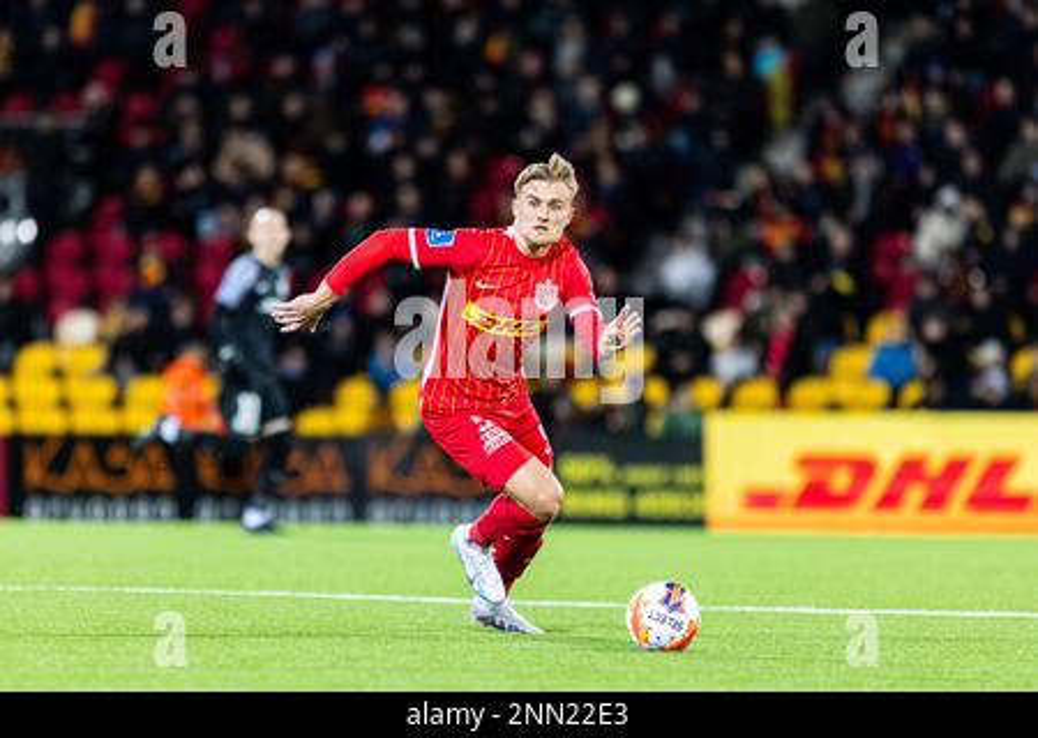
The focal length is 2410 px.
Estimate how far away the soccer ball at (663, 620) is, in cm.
1022.7
